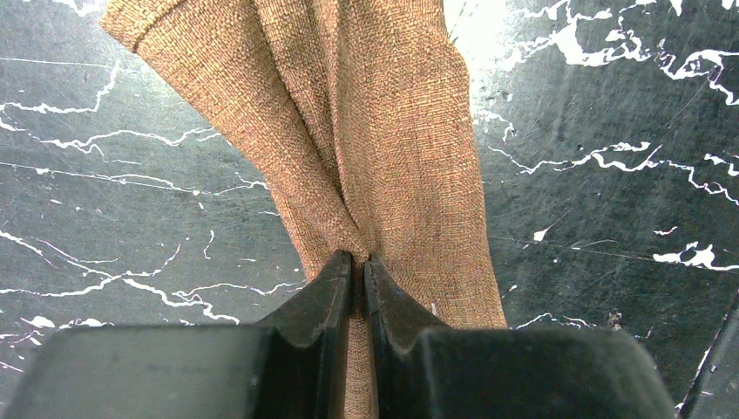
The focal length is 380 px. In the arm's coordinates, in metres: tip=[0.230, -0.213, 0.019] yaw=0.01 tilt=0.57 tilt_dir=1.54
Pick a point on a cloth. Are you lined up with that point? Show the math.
Cloth: at (327, 80)
Where the gripper would land: (356, 250)
Error right in the picture: about -0.009 m
Error up in the picture: about 0.066 m
Picture right, in the arm's axes = (cos(yaw), sin(yaw)) = (cos(0.01), sin(0.01)) = (1.000, 0.010)
Picture up, in the arm's axes = (-sin(yaw), cos(yaw)) = (-0.010, 1.000)
Move = error right * picture right + error up * picture up = -0.009 * (1.000, 0.010) + 0.066 * (-0.010, 1.000) = (-0.010, 0.066) m
New position = tip + move = (0.230, -0.213) + (-0.010, 0.066) = (0.220, -0.147) m
Length of the move = sqrt((-0.010)^2 + 0.066^2) = 0.067 m
Lined up (within 0.02 m)? 0.067 >= 0.02, so no
